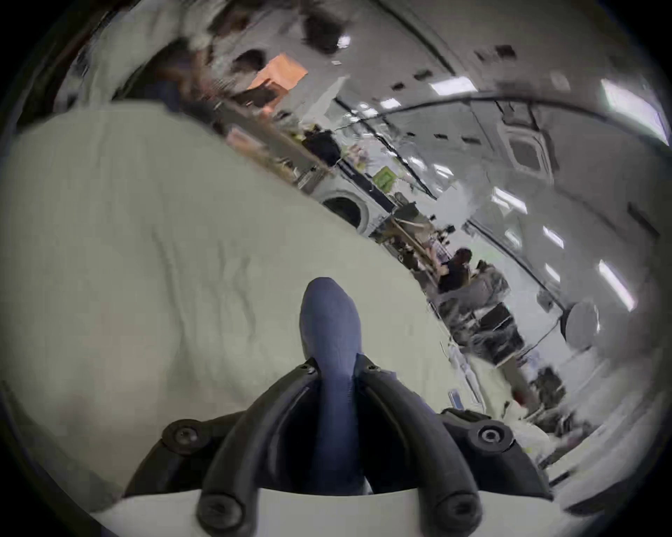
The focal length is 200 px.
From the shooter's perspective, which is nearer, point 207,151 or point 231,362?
point 231,362

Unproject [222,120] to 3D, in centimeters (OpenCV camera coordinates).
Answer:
(-73.4, -95.6, 90.5)

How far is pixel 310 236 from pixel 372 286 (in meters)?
0.268

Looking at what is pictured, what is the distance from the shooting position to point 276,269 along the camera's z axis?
390 millimetres

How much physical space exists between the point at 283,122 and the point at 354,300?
1246 millimetres

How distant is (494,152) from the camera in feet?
15.886

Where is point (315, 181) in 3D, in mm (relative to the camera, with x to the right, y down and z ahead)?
(-142, -605, 1288)

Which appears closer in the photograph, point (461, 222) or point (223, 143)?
point (223, 143)

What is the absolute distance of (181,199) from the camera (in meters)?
0.307

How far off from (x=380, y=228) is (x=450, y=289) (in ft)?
2.862

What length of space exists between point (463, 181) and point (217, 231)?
301.85 inches

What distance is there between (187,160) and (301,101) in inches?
231.55

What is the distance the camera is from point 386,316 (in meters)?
0.574

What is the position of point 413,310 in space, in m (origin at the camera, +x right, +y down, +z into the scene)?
(0.324, 0.176, 0.792)

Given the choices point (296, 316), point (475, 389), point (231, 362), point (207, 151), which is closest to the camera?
point (231, 362)

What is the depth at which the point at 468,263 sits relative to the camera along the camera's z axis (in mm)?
1737

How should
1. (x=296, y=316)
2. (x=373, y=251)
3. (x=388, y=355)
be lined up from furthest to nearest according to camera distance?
1. (x=373, y=251)
2. (x=388, y=355)
3. (x=296, y=316)

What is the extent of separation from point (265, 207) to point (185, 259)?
0.355 m

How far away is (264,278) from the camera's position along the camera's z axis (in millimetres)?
347

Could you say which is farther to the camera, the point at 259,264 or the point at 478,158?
the point at 478,158

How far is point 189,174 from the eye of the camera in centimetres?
37.6

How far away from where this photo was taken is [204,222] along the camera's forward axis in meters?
0.322

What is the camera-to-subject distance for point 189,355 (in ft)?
0.555
